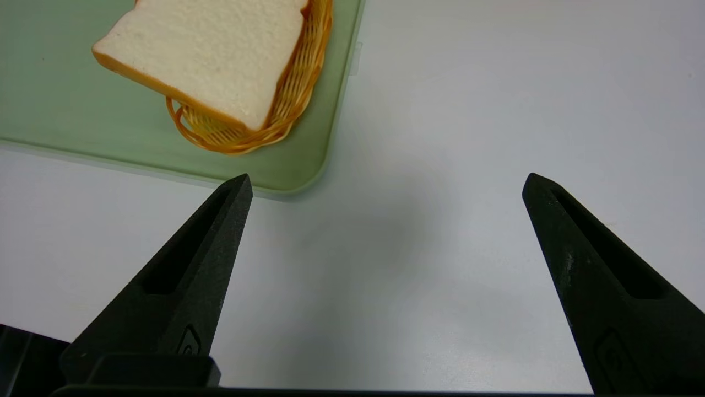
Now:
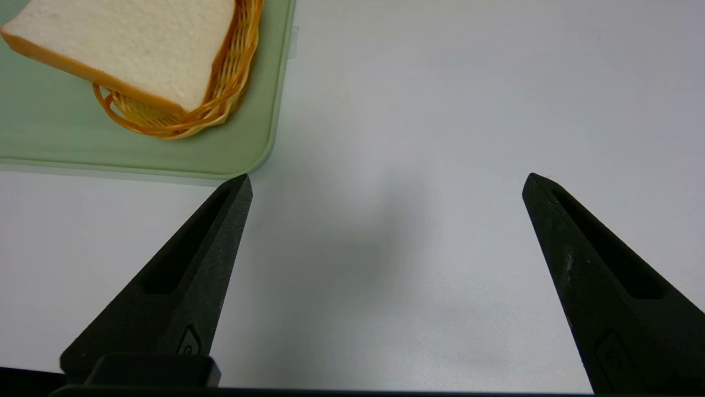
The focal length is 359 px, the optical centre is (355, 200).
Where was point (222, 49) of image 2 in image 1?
[287, 67]
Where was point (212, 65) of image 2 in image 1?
[277, 83]
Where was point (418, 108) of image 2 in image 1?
[479, 137]
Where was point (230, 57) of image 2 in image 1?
[293, 72]
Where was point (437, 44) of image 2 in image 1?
[506, 70]
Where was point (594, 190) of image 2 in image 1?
[666, 244]
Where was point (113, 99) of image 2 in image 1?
[183, 112]
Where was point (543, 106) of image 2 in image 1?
[618, 145]
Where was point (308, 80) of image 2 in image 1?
[368, 98]
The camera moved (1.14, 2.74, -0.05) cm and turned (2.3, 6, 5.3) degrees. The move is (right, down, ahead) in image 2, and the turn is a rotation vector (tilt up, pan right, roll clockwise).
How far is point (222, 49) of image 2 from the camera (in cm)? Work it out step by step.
Match in image 1: (287, 67)
Lens distortion: small
Without the rotation = (287, 67) rotated by (-2.3, -6, -5.3) degrees = (237, 88)
Parallax in y = 88 - 49 = 39 px
Pixels from centre = 88 - 200 = -112 px
Depth = (focal length × move down - pixels from centre × move ahead) / parallax = (359 × 2.74 - (-112) × (-0.05)) / 39 = (983.66 - 5.6) / 39 = 978.06 / 39 = 25.1 cm
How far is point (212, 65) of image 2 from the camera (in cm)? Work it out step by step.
Match in image 1: (277, 83)
Lens distortion: small
Without the rotation = (277, 83) rotated by (-2.3, -6, -5.3) degrees = (228, 105)
Parallax in y = 105 - 65 = 40 px
Pixels from centre = 105 - 200 = -95 px
Depth = (focal length × move down - pixels from centre × move ahead) / parallax = (359 × 2.74 - (-95) × (-0.05)) / 40 = (983.66 - 4.75) / 40 = 978.91 / 40 = 24.5 cm
